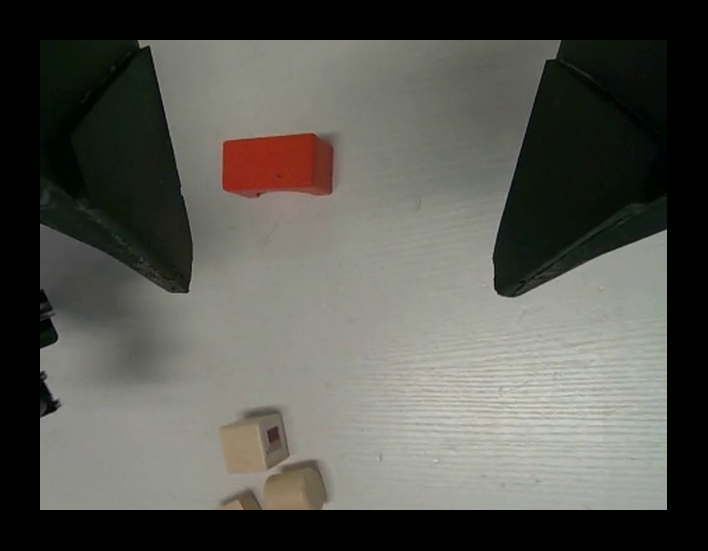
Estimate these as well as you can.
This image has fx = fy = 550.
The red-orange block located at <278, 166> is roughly 3 centimetres across.
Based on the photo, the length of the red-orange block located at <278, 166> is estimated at 7 centimetres.
